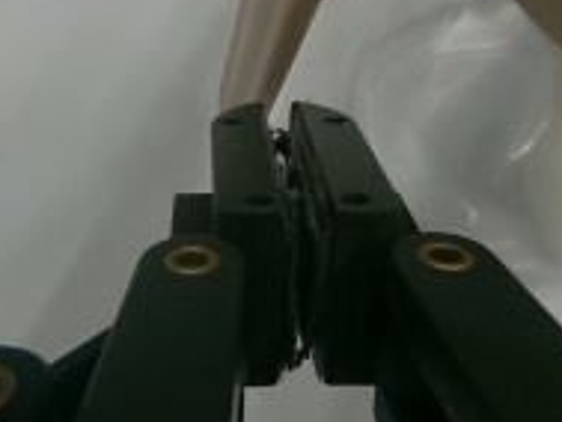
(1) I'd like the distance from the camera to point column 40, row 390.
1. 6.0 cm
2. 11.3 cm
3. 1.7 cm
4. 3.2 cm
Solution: 1
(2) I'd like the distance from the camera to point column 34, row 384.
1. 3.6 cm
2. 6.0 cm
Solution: 2
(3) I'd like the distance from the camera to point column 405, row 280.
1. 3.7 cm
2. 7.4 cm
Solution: 2
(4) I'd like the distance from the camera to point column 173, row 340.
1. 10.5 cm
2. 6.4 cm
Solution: 2
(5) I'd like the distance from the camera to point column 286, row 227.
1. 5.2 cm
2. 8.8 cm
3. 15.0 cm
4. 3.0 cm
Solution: 2
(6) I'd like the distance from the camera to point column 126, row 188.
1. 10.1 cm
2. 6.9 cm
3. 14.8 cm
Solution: 3
